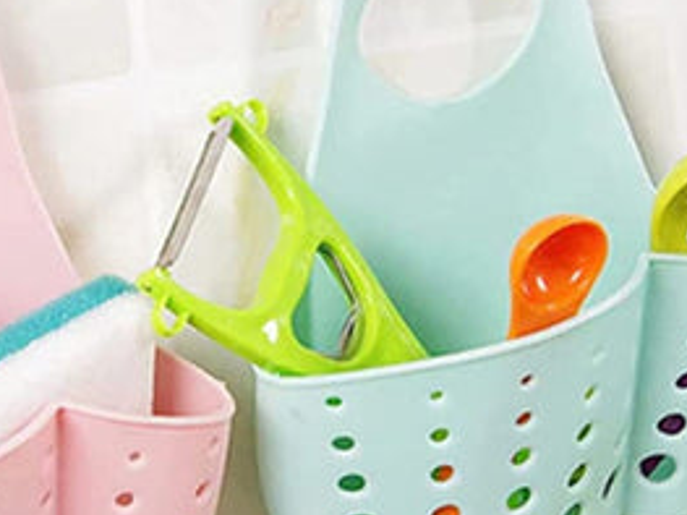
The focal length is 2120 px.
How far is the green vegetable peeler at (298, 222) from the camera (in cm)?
75.0
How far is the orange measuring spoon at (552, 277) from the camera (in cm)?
74.7
